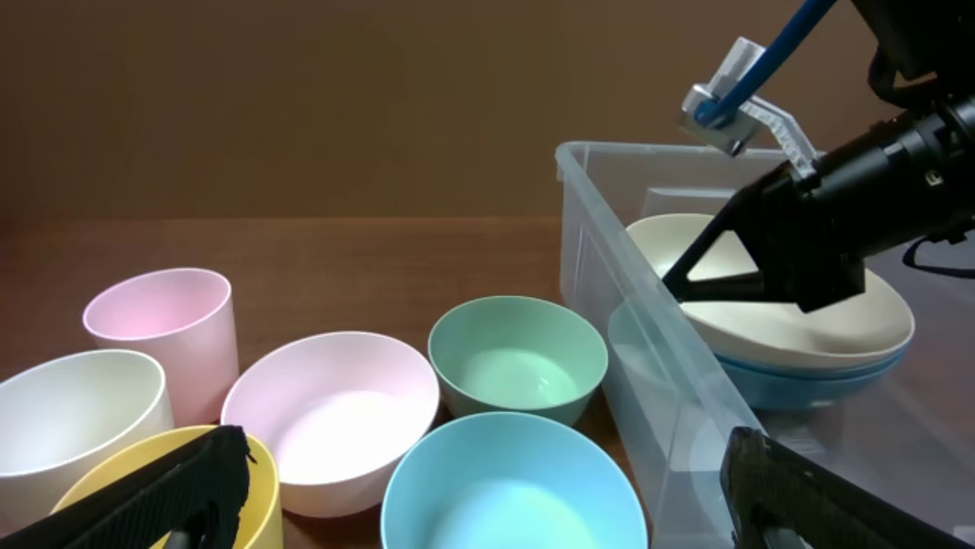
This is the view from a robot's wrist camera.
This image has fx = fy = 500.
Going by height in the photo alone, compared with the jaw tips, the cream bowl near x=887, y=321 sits higher.
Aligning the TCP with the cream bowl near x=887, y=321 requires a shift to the right.
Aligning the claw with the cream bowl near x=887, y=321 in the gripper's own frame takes 28.3 centimetres to the right and 10.9 centimetres down.
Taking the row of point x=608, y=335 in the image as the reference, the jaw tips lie below it.
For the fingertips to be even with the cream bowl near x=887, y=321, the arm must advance 22.8 centimetres.
